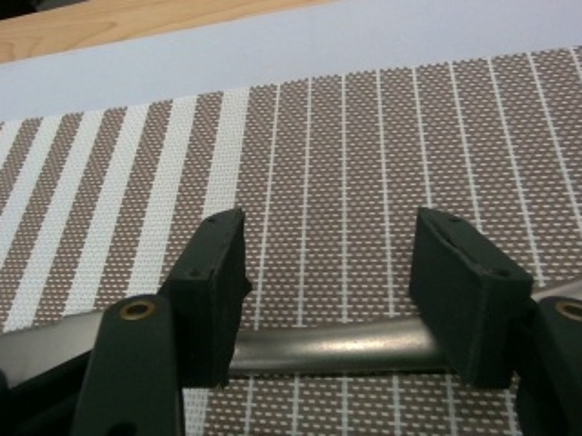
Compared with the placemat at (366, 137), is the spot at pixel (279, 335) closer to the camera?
yes
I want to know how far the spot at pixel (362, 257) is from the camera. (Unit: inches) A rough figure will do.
The camera is 5 in from the spot at pixel (362, 257).
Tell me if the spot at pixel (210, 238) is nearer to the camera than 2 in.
no
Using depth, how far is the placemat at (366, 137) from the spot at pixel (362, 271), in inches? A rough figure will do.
2 in
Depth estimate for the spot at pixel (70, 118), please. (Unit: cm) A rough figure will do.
About 18 cm from the camera.
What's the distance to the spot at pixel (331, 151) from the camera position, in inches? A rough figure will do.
Somewhere near 6 in.
